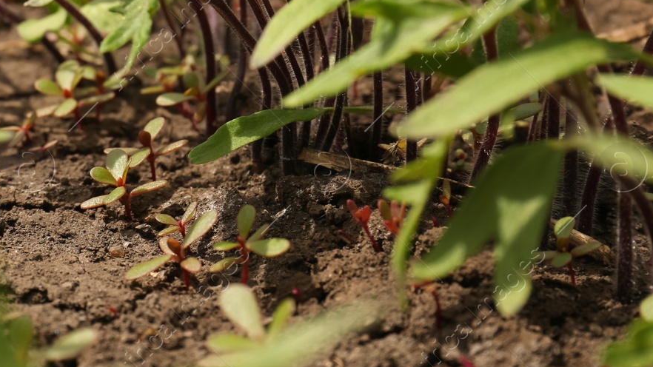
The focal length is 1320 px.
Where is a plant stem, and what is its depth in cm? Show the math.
Position in the image: (624, 246)
Edges: (622, 179), (624, 301)
Size in pixels = sqrt((624 - 622)^2 + (301 - 179)^2) = 122 px
True size: about 2.1 cm
Depth = focal length * true size / size in pixels = 1320 * 2.1 / 122 = 22.7 cm
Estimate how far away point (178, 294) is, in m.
0.245
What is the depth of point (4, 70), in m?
0.328
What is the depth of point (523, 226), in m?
0.191
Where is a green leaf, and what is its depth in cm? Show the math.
Position in the image: (510, 82)
Edges: (399, 129), (624, 44)
Size in pixels = sqrt((624 - 399)^2 + (129 - 44)^2) = 241 px
True size: about 3.4 cm
Depth = focal length * true size / size in pixels = 1320 * 3.4 / 241 = 18.6 cm
